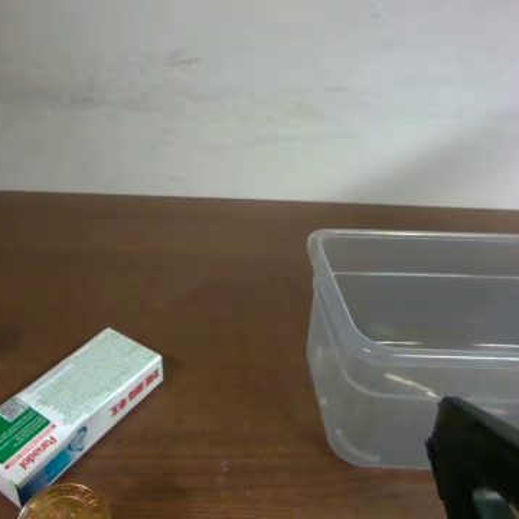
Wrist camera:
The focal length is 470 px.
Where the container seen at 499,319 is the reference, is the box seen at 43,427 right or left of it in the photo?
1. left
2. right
1
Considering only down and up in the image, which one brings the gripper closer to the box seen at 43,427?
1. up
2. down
2
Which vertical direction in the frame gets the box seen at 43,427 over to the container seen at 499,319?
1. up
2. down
1
